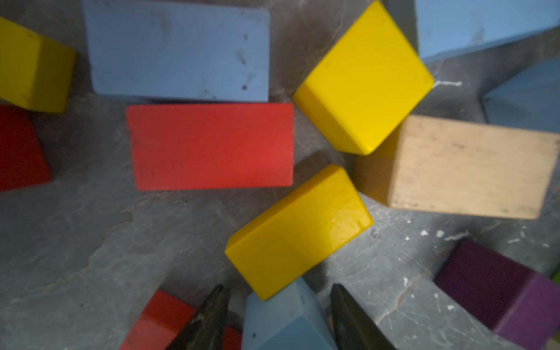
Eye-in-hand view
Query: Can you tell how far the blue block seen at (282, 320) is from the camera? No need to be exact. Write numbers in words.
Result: seven centimetres
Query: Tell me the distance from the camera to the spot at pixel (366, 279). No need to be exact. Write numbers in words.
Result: eleven centimetres
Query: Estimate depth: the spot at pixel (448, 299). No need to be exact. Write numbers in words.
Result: eleven centimetres
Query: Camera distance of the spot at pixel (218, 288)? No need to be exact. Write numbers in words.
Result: nine centimetres
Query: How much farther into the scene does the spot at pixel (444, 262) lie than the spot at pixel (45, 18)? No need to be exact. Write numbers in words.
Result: three centimetres
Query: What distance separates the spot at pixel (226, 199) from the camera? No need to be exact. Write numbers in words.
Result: nine centimetres
